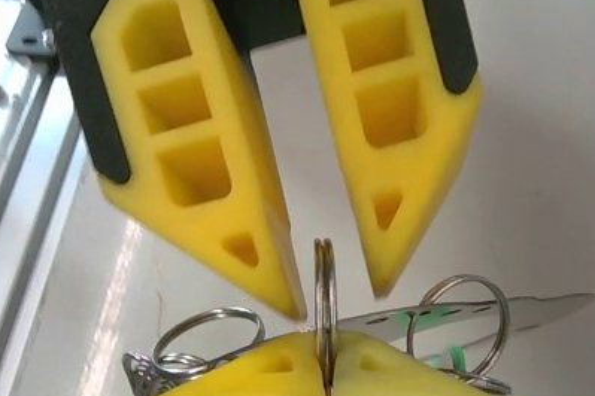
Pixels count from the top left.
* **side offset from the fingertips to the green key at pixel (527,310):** 4 inches right.
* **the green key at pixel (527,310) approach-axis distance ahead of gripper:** 7 inches.
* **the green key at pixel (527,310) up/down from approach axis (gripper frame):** 6 inches down.
